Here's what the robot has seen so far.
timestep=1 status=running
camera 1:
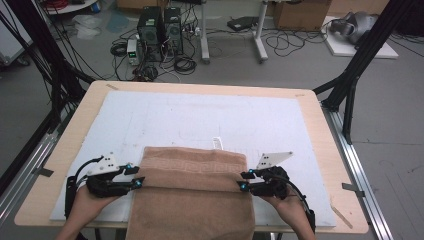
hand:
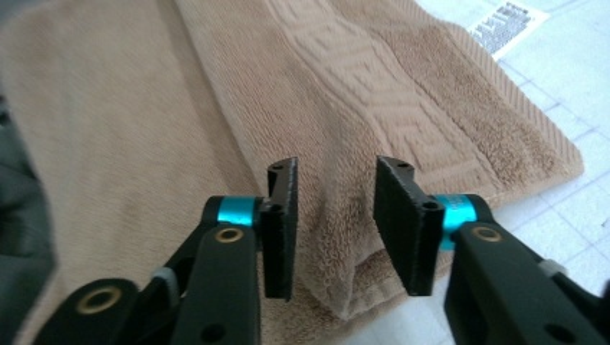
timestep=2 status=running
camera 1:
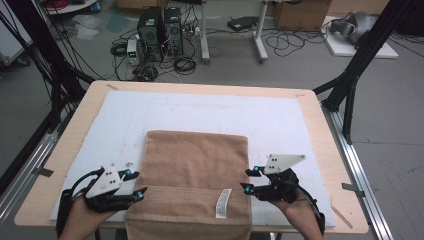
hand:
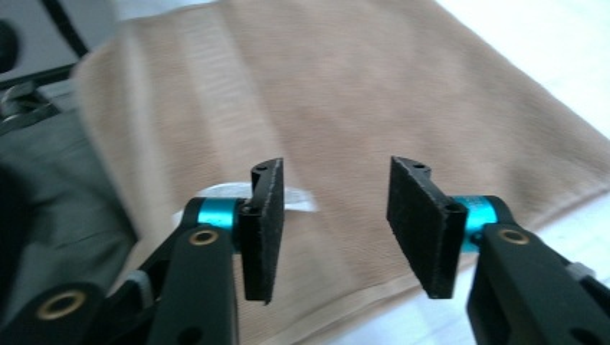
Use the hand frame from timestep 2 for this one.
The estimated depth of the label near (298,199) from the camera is 20.0 centimeters.
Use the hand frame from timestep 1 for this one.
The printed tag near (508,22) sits 19.3 centimeters from the camera.
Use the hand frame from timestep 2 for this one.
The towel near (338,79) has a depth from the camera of 27.1 centimeters.
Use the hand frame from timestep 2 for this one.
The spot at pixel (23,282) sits 23.8 centimeters from the camera.
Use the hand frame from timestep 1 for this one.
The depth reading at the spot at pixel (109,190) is 17.2 centimeters.
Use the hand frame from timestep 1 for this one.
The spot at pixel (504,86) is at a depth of 16.4 centimeters.
